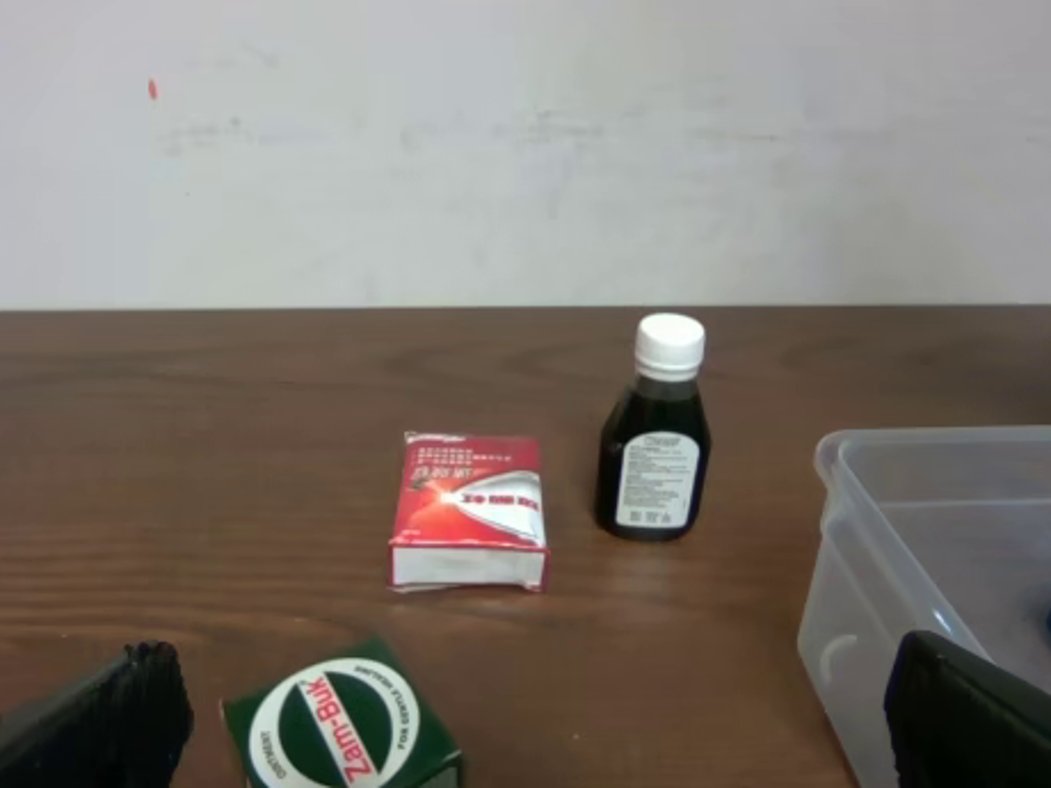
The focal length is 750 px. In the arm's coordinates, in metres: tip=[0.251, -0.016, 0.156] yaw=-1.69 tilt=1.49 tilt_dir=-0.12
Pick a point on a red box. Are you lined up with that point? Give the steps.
Red box: at (471, 501)
Spot straight below the gripper: below the picture
Error right in the picture ≈ -0.016 m
Error up in the picture ≈ 0.210 m
Picture right, in the arm's axes = (cos(yaw), sin(yaw)) = (cos(-1.69), sin(-1.69)) = (-0.119, -0.993)
Picture up, in the arm's axes = (-sin(yaw), cos(yaw)) = (0.993, -0.119)
Move = error right × picture right + error up × picture up = -0.016 × (-0.119, -0.993) + 0.210 × (0.993, -0.119) = (0.210, -0.009) m
Target = tip + move = (0.251, -0.016) + (0.210, -0.009) = (0.461, -0.025) m
Distance to move = √(0.210² + (-0.009)²) = 0.210 m
Lined up (within 0.02 m)? 0.210 ≥ 0.02, so no
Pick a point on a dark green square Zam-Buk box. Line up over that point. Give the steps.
Dark green square Zam-Buk box: at (343, 743)
Spot straight below the gripper: below the picture
Error right in the picture ≈ -0.050 m
Error up in the picture ≈ 0.089 m
Picture right, in the arm's axes = (cos(yaw), sin(yaw)) = (cos(-1.69), sin(-1.69)) = (-0.119, -0.993)
Picture up, in the arm's axes = (-sin(yaw), cos(yaw)) = (0.993, -0.119)
Move = error right × picture right + error up × picture up = -0.050 × (-0.119, -0.993) + 0.089 × (0.993, -0.119) = (0.094, 0.039) m
Target = tip + move = (0.251, -0.016) + (0.094, 0.039) = (0.345, 0.023) m
Distance to move = √(0.094² + 0.039²) = 0.102 m
Already lined up (within 0.02 m)? 0.102 ≥ 0.02, so no
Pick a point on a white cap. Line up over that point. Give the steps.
White cap: at (668, 332)
Spot straight below the gripper: below the picture
Error right in the picture ≈ 0.067 m
Error up in the picture ≈ 0.236 m
Picture right, in the arm's axes = (cos(yaw), sin(yaw)) = (cos(-1.69), sin(-1.69)) = (-0.119, -0.993)
Picture up, in the arm's axes = (-sin(yaw), cos(yaw)) = (0.993, -0.119)
Move = error right × picture right + error up × picture up = 0.067 × (-0.119, -0.993) + 0.236 × (0.993, -0.119) = (0.226, -0.095) m
Target = tip + move = (0.251, -0.016) + (0.226, -0.095) = (0.477, -0.111) m
Distance to move = √(0.226² + (-0.095)²) = 0.245 m
Already lined up (within 0.02 m)? 0.245 ≥ 0.02, so no
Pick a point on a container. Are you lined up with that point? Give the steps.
Container: at (979, 515)
Spot straight below the gripper: below the picture
Error right in the picture ≈ 0.183 m
Error up in the picture ≈ 0.163 m
Picture right, in the arm's axes = (cos(yaw), sin(yaw)) = (cos(-1.69), sin(-1.69)) = (-0.119, -0.993)
Picture up, in the arm's axes = (-sin(yaw), cos(yaw)) = (0.993, -0.119)
Move = error right × picture right + error up × picture up = 0.183 × (-0.119, -0.993) + 0.163 × (0.993, -0.119) = (0.140, -0.201) m
Target = tip + move = (0.251, -0.016) + (0.140, -0.201) = (0.391, -0.217) m
Distance to move = √(0.140² + (-0.201)²) = 0.245 m
Lined up (within 0.02 m)? 0.245 ≥ 0.02, so no
